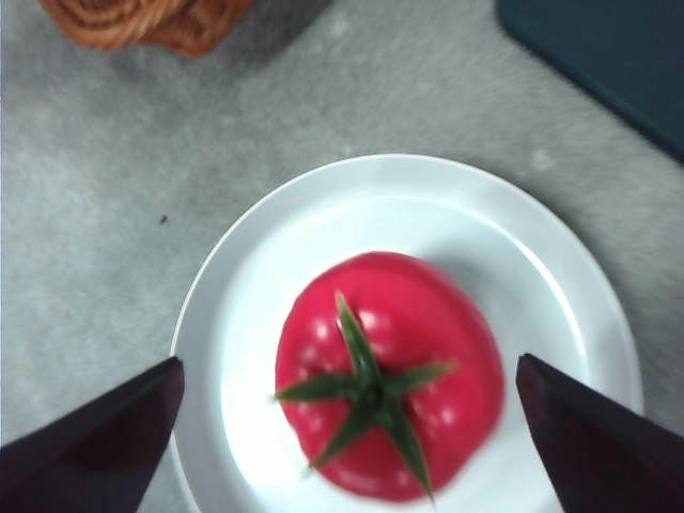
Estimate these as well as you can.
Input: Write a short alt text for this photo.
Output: Red tomato on a white plate, seen from above
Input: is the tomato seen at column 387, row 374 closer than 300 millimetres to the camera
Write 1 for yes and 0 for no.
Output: 1
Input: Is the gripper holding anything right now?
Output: No, its fingers are open and nothing is held between them.
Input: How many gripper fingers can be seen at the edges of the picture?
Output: Two gripper fingers can be seen.
